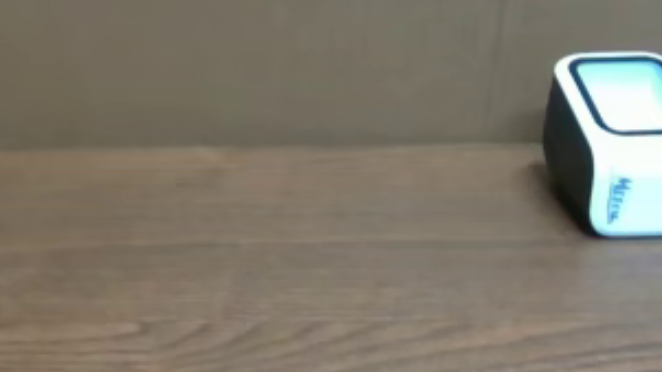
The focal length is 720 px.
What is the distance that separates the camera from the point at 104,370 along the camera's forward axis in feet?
1.171

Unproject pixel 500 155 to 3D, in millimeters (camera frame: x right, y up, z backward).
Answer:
(139, 24, -619)

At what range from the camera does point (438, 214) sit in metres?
0.521

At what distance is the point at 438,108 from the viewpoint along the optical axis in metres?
0.637

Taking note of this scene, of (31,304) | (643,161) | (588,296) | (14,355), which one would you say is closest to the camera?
(14,355)

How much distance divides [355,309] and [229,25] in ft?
0.960

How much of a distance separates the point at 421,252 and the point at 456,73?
0.206 m

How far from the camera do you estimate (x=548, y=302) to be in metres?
0.428

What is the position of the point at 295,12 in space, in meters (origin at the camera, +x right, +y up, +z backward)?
(-0.031, 0.141, -0.598)

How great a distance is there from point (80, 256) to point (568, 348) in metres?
0.303

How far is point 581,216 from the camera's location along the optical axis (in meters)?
0.507

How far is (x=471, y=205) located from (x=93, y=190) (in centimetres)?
28.8

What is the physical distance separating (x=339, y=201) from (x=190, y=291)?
0.152m

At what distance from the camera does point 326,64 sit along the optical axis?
2.026 feet

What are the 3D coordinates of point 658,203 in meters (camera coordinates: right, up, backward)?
(0.210, -0.013, -0.488)

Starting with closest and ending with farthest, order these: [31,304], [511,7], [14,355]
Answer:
[14,355], [31,304], [511,7]

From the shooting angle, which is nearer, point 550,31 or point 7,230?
point 7,230

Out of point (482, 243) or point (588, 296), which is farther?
point (482, 243)

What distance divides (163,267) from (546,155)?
30.8cm

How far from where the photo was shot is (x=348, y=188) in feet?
1.833

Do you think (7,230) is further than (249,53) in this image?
No

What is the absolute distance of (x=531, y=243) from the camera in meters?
0.489

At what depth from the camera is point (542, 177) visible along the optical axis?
58.1 cm
